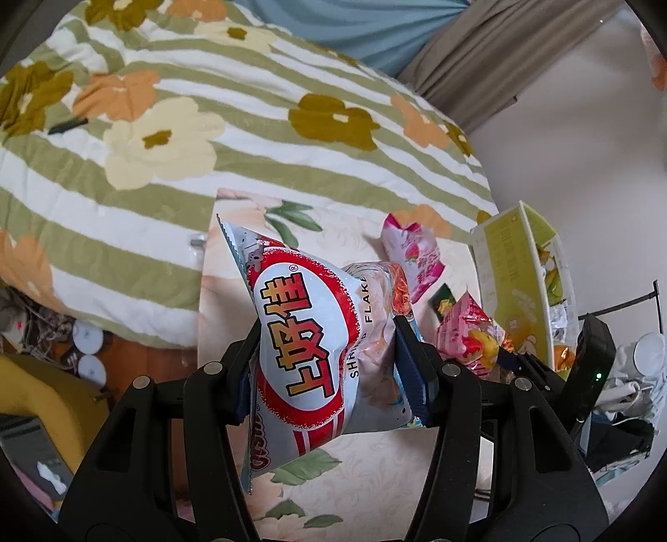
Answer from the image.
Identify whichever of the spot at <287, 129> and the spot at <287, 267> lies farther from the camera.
the spot at <287, 129>
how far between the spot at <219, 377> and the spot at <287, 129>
22.8 inches
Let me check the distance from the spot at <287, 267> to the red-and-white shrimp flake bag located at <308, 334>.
1.0 inches
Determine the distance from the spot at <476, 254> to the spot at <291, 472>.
16.7 inches
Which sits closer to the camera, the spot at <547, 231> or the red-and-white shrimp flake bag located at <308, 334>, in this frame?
the red-and-white shrimp flake bag located at <308, 334>
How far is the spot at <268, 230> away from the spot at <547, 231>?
22.0 inches
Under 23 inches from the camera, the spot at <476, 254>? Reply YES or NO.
YES
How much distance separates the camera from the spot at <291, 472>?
6.5 inches
